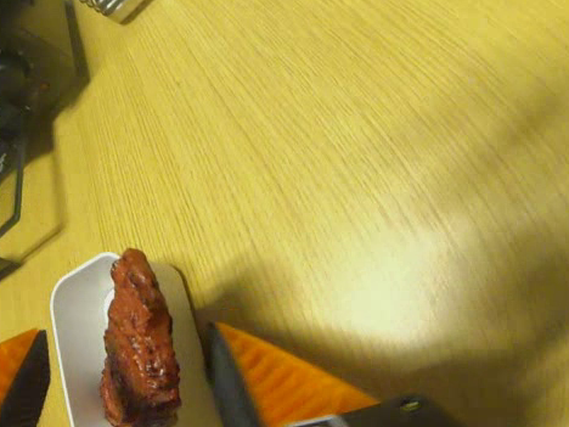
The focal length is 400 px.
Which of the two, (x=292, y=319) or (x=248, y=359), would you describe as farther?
(x=292, y=319)

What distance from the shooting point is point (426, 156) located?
15.8cm

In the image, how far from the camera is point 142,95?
0.260 meters

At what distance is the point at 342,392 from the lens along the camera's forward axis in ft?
0.337

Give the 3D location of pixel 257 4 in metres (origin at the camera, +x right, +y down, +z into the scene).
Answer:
(-0.006, -0.152, 0.224)

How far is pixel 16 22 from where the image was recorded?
233mm

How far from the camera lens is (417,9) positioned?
0.170 metres

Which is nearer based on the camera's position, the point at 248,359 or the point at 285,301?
the point at 248,359

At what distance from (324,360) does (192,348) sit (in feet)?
0.202

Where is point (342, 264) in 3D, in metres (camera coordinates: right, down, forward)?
(0.026, 0.024, 0.165)

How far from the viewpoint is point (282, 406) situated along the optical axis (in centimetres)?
9.4

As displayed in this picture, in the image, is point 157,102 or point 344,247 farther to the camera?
point 157,102

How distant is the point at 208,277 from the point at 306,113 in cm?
10.5

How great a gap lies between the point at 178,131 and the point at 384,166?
13.4cm

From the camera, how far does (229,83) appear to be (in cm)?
22.1

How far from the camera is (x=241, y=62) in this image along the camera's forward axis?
0.723 ft

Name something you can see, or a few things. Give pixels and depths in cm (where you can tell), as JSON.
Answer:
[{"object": "white oblong plate", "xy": [83, 371]}, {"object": "counter", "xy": [410, 128], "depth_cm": 16.3}]

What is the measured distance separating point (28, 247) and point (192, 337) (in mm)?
215
